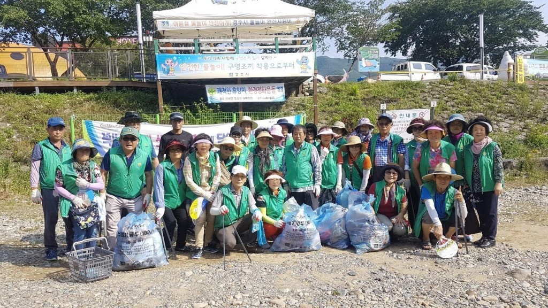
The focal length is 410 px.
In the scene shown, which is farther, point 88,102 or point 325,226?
point 88,102

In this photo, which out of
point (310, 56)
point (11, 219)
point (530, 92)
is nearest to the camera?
point (11, 219)

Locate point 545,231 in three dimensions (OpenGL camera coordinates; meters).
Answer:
(3.83, -1.09, -5.71)

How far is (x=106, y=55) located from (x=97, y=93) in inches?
55.5

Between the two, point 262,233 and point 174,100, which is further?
point 174,100

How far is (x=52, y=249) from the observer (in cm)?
493

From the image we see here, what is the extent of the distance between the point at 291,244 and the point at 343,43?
25708mm

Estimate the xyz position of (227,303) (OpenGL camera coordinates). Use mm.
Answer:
(-411, -1317, -3557)

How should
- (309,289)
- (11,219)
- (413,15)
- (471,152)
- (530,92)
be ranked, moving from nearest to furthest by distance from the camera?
(309,289) → (471,152) → (11,219) → (530,92) → (413,15)

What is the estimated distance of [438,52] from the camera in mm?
35500

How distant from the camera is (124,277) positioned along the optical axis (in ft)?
13.8

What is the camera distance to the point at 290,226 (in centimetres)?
494

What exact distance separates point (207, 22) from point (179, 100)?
2.93 m

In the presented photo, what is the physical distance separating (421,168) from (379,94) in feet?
37.3

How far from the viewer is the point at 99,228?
4.74 metres

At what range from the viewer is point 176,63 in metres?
12.1

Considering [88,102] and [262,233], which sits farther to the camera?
[88,102]

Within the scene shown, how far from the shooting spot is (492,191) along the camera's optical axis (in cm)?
491

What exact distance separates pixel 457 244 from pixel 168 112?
1030 centimetres

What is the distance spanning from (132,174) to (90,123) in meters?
5.44

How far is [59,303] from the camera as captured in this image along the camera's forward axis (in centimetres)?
359

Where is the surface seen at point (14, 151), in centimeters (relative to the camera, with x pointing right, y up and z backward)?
(-698, 6, -1090)

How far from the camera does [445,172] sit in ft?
15.5
